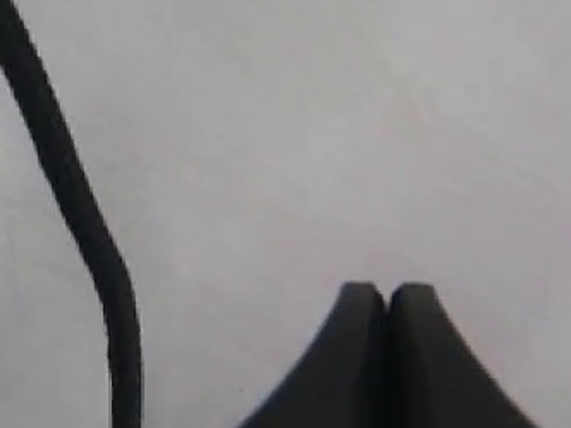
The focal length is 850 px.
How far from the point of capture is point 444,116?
25.0cm

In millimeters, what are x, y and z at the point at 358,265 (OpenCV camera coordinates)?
(21, 14, 239)

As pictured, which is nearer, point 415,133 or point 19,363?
point 19,363

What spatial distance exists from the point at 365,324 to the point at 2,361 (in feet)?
0.46

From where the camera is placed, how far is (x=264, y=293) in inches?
9.15

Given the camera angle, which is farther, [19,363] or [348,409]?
[19,363]

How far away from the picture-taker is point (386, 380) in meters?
0.10

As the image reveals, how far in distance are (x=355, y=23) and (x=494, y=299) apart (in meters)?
0.09

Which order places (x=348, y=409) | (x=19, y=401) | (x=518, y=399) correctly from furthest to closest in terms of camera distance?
1. (x=518, y=399)
2. (x=19, y=401)
3. (x=348, y=409)

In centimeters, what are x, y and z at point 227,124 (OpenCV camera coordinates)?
(-1.6, -2.5, 23.7)

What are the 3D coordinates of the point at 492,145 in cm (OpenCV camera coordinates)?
(6.3, -2.1, 25.2)

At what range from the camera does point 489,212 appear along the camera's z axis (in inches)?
9.82

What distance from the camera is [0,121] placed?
224mm

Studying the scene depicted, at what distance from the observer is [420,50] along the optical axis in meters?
0.25

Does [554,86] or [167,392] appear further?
[554,86]

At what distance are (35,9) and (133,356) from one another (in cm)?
9.5

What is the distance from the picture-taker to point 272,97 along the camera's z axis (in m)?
0.24

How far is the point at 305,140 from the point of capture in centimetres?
24.0

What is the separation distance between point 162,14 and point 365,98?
0.06m

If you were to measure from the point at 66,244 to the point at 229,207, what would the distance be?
0.04 metres

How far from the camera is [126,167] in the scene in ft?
0.75

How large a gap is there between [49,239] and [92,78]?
0.04 m

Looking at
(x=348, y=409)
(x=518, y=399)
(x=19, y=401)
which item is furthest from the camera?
(x=518, y=399)
